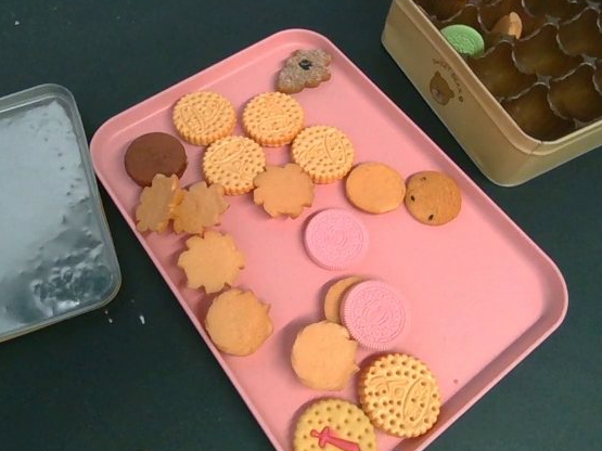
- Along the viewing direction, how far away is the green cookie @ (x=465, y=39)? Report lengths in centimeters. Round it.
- 36 centimeters
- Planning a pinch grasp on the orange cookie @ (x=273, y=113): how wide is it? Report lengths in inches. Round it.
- 2 inches
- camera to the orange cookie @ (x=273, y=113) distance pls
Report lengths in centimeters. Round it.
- 36 centimeters
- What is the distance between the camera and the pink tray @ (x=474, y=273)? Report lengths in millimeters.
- 321 millimeters
